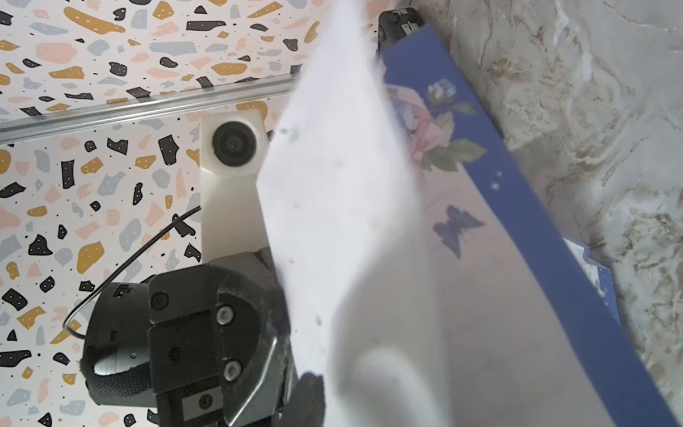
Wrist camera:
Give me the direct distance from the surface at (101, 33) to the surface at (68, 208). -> Around 0.378 meters, point to point.
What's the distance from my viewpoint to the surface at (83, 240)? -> I'd say 0.784 meters.
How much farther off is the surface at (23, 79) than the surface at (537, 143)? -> Around 0.253 meters deeper.
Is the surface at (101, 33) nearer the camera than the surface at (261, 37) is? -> yes
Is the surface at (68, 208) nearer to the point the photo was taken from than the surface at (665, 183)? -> no
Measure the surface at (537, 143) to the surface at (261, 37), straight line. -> ~0.480 meters
